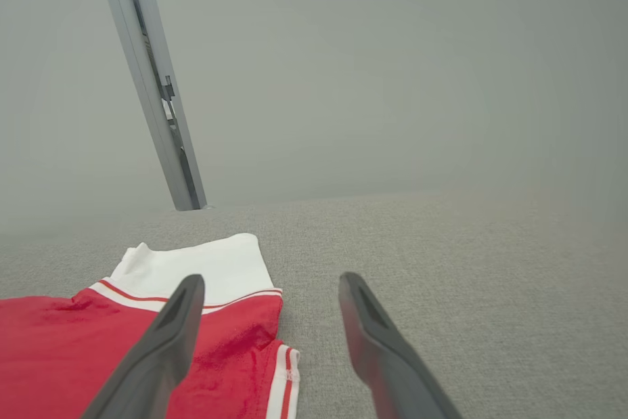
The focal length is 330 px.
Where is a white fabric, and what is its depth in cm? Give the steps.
Position in the image: (227, 260)
Edge pixels: (111, 280), (265, 265)
Apparent span = √((265 − 111)² + (280 − 265)²) = 155 px
Actual span ≈ 12.5 cm
Depth = focal length × actual span ÷ apparent span = 330 × 12.5 ÷ 155 = 26.6 cm
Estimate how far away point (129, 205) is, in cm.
72.7
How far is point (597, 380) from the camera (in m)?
0.167
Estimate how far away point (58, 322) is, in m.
0.242
